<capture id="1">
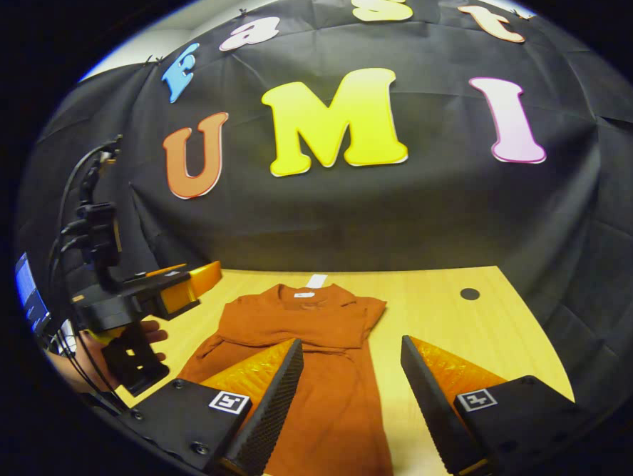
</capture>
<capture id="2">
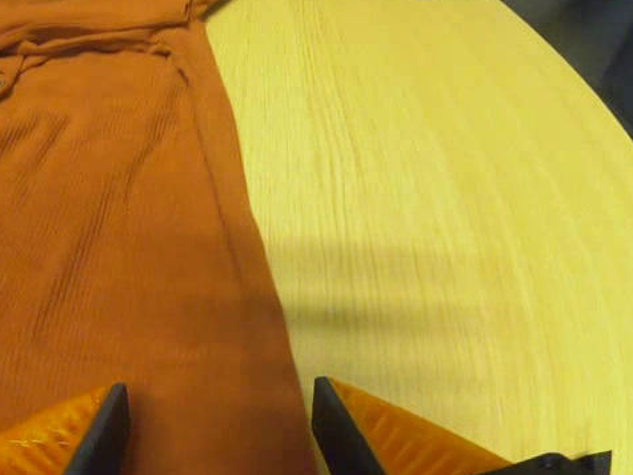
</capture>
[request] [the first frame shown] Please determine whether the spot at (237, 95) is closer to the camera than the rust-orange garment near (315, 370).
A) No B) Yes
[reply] A)
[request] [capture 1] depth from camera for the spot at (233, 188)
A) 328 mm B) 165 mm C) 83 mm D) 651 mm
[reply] D)
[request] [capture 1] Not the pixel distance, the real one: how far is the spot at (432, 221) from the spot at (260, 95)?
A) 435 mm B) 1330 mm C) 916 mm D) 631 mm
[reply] D)
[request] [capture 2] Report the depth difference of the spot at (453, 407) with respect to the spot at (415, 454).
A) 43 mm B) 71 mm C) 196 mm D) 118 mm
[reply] B)
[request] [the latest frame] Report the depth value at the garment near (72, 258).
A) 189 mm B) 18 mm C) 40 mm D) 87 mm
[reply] A)
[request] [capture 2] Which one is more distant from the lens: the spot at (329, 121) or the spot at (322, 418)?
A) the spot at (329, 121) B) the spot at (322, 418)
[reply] A)
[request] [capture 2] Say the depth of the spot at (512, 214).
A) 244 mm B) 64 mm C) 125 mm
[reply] A)
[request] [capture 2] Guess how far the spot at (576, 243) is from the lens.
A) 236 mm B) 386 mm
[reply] A)
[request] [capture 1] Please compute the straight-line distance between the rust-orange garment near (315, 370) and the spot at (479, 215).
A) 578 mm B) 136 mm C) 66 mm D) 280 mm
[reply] A)
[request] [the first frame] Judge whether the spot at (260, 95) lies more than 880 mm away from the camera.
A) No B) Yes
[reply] A)
